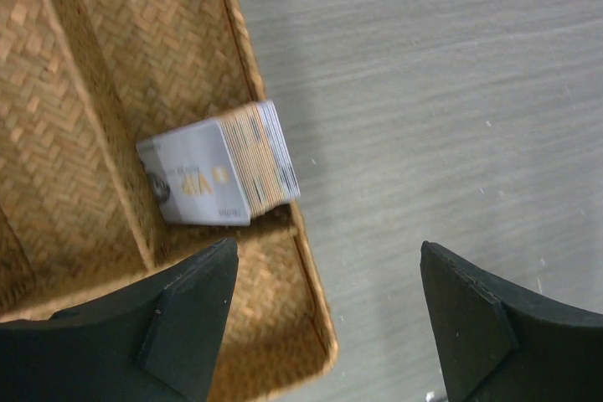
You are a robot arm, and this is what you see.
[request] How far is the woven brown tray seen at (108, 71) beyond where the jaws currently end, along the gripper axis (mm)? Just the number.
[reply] 121
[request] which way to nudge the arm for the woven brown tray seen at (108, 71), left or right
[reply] left
